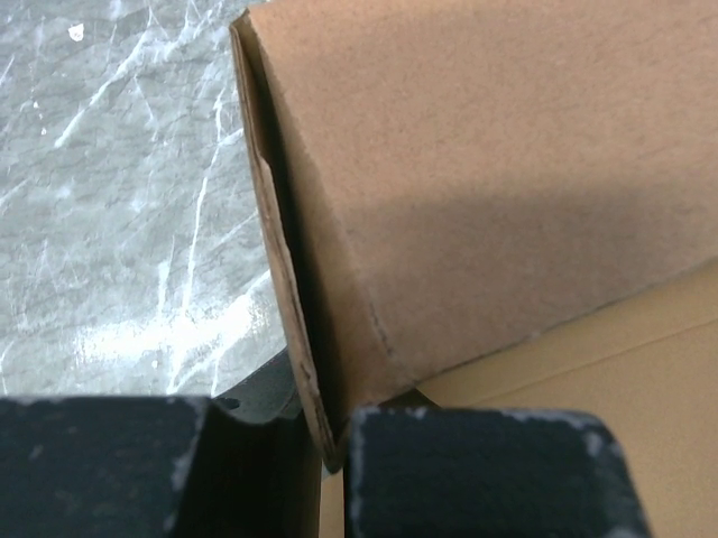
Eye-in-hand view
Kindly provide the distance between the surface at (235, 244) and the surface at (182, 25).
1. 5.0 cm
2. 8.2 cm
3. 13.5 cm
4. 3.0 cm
3
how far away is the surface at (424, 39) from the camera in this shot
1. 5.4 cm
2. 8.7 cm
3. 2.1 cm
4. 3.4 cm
2
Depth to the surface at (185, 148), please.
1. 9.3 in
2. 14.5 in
1
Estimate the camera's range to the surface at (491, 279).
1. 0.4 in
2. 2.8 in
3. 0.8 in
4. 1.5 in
2
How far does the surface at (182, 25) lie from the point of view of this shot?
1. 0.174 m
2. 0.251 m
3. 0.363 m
2
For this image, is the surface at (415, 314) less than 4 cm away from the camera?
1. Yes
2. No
2
